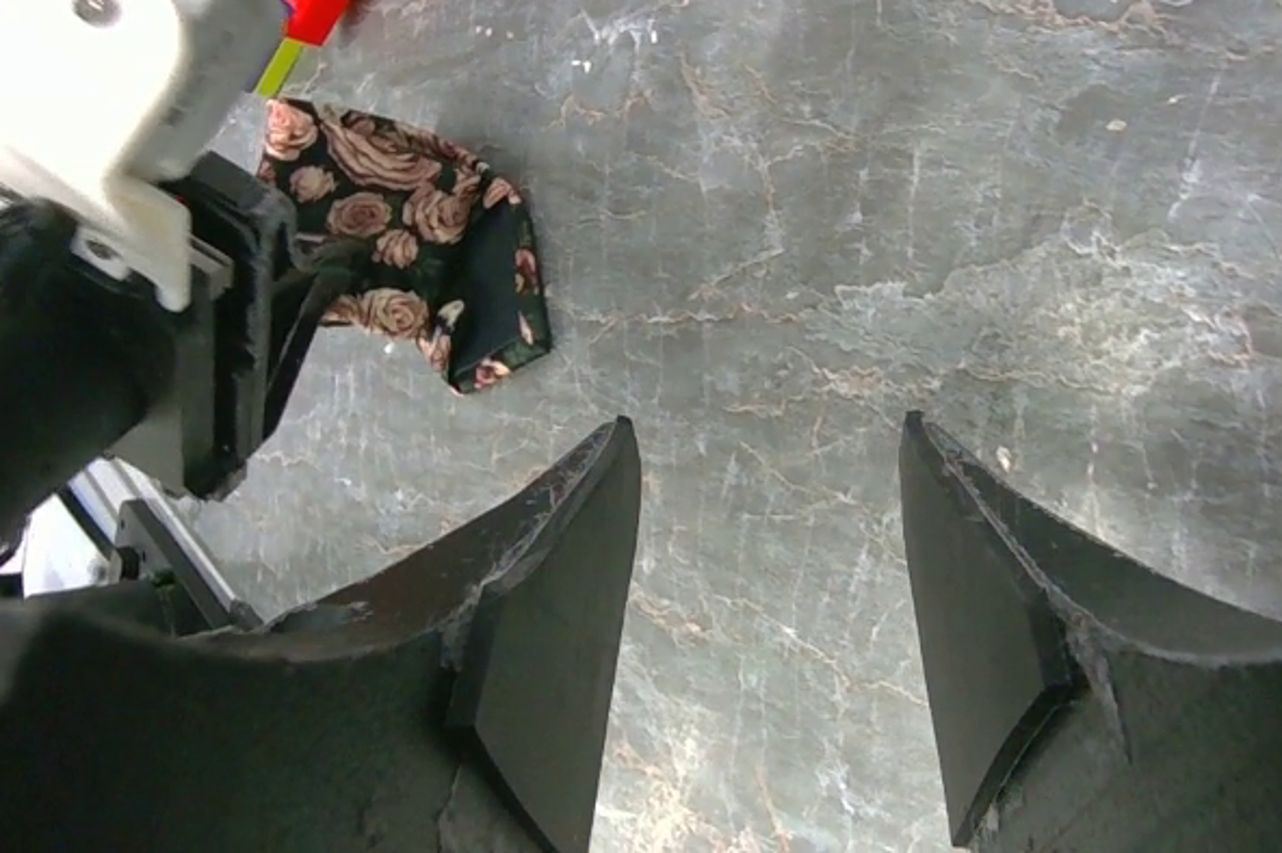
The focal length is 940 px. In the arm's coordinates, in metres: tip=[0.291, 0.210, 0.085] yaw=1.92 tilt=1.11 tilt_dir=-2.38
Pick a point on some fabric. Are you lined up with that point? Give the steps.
Fabric: pixel (388, 187)
Going straight down, the gripper lands at: (985, 432)
Offset right in the picture ~ -0.186 m
Offset up in the picture ~ 0.075 m
Picture right, in the arm's axes = (cos(yaw), sin(yaw)) = (cos(1.92), sin(1.92)) = (-0.342, 0.940)
Picture up, in the arm's axes = (-sin(yaw), cos(yaw)) = (-0.940, -0.342)
Move = offset right * picture right + offset up * picture up = -0.186 * (-0.342, 0.940) + 0.075 * (-0.940, -0.342) = (-0.007, -0.200) m
Goal = tip + move = (0.291, 0.210) + (-0.007, -0.200) = (0.284, 0.010) m
Distance to move = sqrt((-0.007)**2 + (-0.200)**2) = 0.200 m
Lined up (within 0.02 m)? 0.200 >= 0.02, so no
